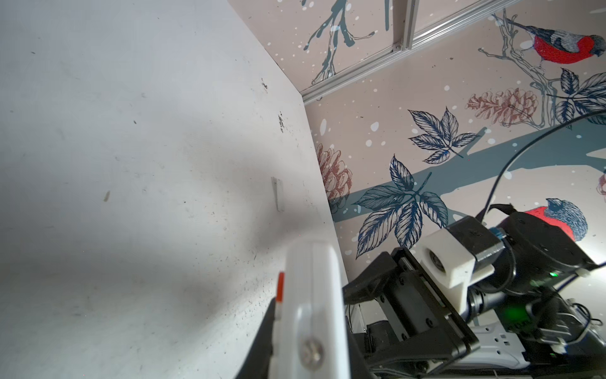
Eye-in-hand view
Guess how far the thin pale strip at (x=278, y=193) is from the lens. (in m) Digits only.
0.428

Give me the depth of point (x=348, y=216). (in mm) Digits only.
810

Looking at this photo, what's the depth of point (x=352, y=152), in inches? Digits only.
32.4

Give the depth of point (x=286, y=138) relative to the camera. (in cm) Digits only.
55.7

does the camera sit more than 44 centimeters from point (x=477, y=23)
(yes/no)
Yes

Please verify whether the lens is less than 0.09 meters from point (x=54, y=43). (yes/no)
No

